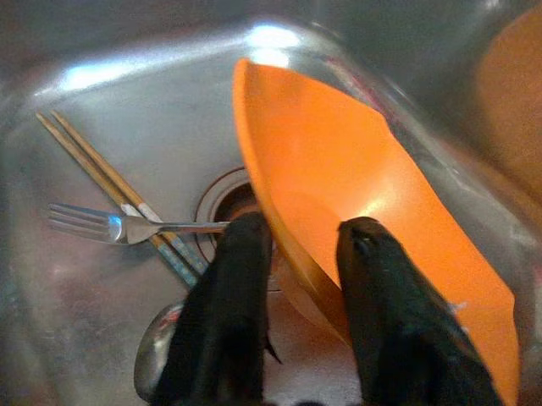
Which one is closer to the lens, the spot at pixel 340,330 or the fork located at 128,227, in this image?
spot at pixel 340,330
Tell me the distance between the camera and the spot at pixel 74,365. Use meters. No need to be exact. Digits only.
0.17
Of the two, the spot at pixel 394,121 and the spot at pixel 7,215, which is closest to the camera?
spot at pixel 7,215
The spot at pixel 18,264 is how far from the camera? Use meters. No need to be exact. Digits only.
0.19
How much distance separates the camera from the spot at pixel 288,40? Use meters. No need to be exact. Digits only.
0.33
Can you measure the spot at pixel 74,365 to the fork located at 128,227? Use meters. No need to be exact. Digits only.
0.08
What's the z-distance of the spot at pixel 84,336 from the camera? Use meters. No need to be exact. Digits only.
0.18
